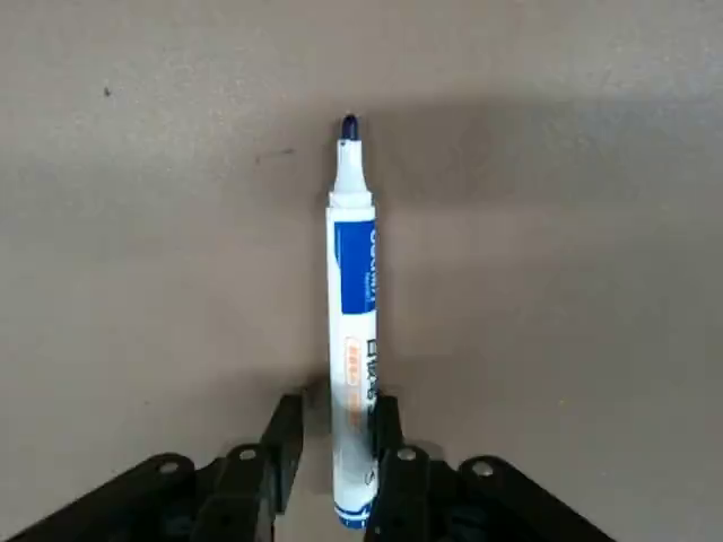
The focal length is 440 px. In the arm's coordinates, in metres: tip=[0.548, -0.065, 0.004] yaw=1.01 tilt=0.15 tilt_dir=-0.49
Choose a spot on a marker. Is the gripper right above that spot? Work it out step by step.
Marker: pixel (353, 340)
Where the gripper would land: (340, 419)
Error right in the image ~ 0.005 m
Error up in the image ~ 0.036 m
Image right, in the arm's axes = (cos(yaw), sin(yaw)) = (cos(1.01), sin(1.01)) = (0.532, 0.847)
Image up, in the arm's axes = (-sin(yaw), cos(yaw)) = (-0.847, 0.532)
Move = error right * image right + error up * image up = 0.005 * (0.532, 0.847) + 0.036 * (-0.847, 0.532) = (-0.028, 0.023) m
Goal = tip + move = (0.548, -0.065) + (-0.028, 0.023) = (0.520, -0.042) m
Length of the move = sqrt((-0.028)**2 + 0.023**2) = 0.036 m
Lined up (within 0.02 m)? 0.036 >= 0.02, so no
